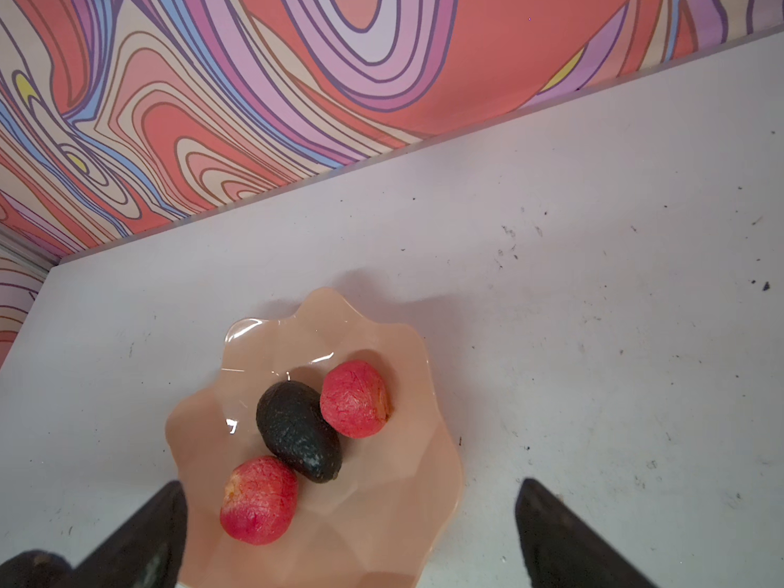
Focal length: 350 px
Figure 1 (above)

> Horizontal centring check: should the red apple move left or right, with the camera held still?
Right.
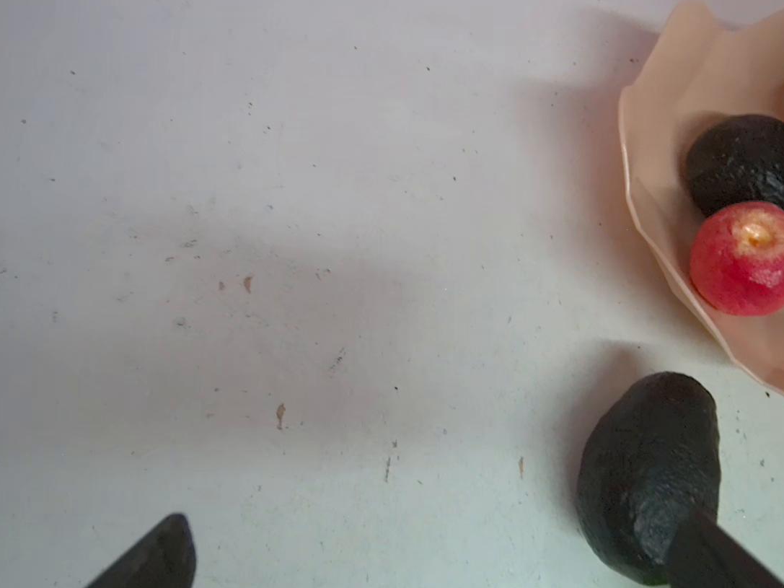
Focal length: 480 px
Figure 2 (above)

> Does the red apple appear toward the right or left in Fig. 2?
Right.
